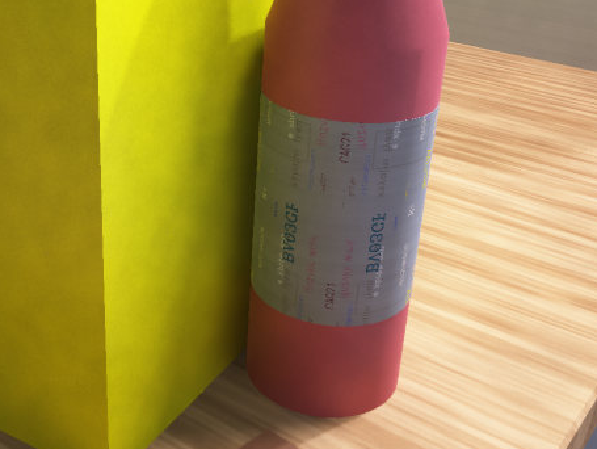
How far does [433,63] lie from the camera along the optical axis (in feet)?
0.894

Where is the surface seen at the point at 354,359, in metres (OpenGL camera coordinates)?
(0.020, -0.048, -0.312)

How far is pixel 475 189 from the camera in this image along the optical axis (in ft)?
1.683

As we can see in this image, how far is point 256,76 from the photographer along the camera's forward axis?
0.300 metres

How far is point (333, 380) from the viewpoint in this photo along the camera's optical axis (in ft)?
1.032

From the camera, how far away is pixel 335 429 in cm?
31.6

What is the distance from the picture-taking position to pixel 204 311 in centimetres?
31.2

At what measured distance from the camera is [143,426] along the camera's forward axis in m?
0.293

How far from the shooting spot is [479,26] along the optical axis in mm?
785

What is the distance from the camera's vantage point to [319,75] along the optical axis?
0.265 m

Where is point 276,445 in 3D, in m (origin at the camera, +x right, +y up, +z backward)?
(-0.008, -0.076, -0.301)
